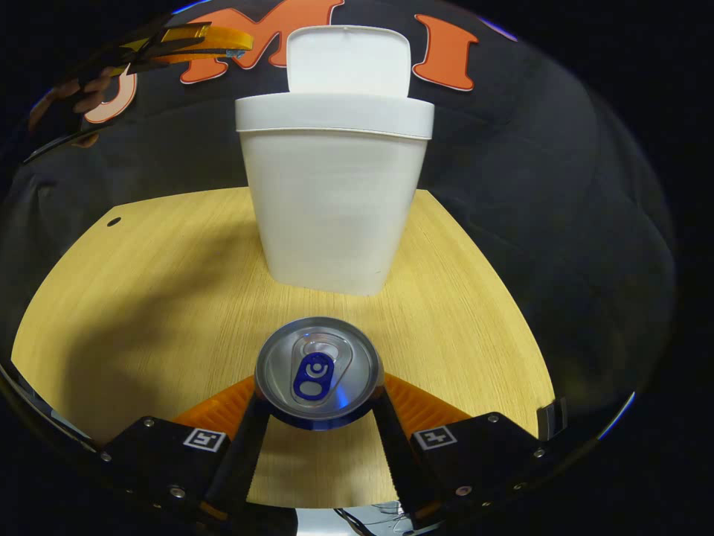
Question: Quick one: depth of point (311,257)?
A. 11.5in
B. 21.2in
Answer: A

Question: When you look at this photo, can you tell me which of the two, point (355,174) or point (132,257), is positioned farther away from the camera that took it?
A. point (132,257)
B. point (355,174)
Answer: A

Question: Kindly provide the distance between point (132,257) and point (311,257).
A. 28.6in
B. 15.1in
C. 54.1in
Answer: B

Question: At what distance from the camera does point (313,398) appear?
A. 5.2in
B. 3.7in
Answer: B

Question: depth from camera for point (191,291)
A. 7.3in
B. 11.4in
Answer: B

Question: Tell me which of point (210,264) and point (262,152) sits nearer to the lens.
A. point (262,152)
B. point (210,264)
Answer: A

